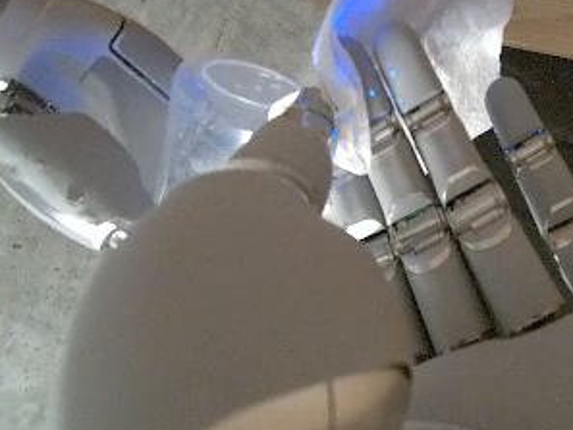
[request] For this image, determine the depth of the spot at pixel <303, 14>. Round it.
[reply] 89 centimetres
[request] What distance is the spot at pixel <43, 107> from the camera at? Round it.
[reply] 23 centimetres
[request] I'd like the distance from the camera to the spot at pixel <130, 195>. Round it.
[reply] 22 centimetres
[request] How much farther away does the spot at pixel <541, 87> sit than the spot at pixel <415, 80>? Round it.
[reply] 34 centimetres
